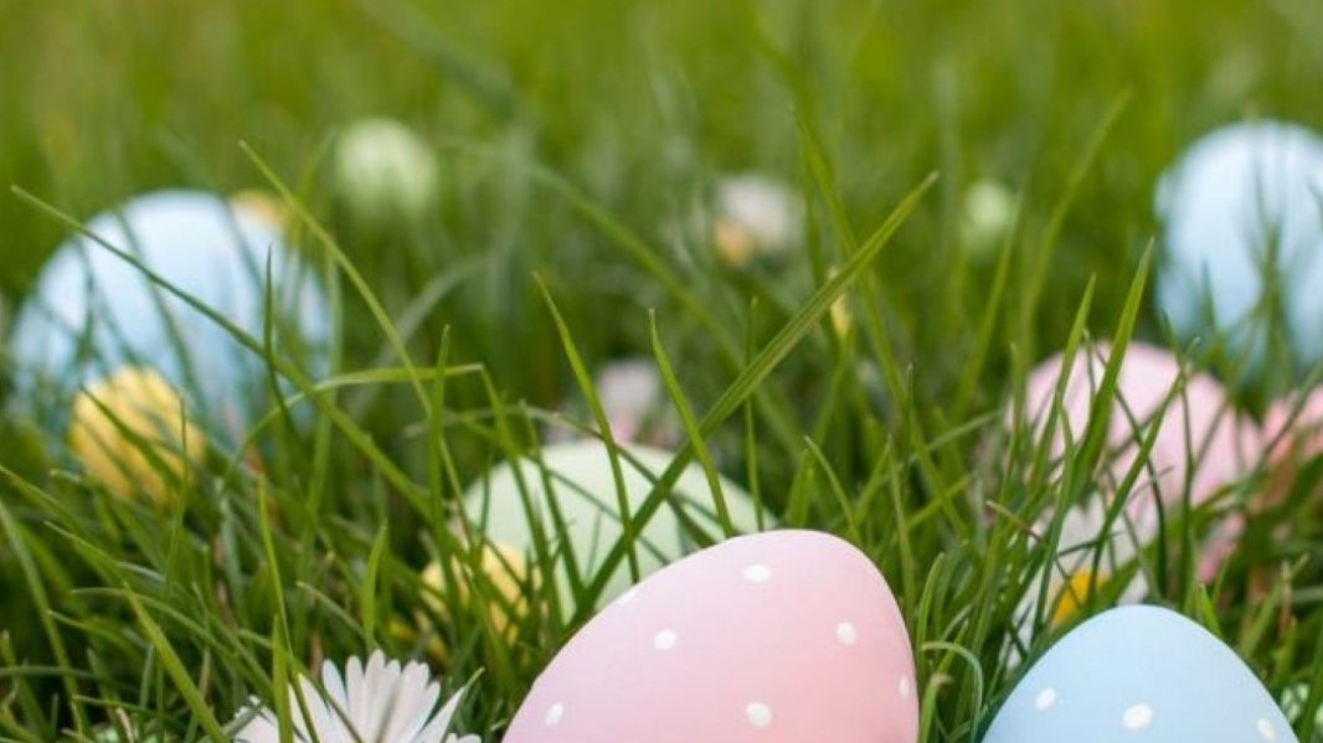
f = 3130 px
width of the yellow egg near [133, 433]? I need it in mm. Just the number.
19
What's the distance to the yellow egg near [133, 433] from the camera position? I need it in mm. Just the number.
428
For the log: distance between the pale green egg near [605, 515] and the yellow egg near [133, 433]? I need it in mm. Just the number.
66
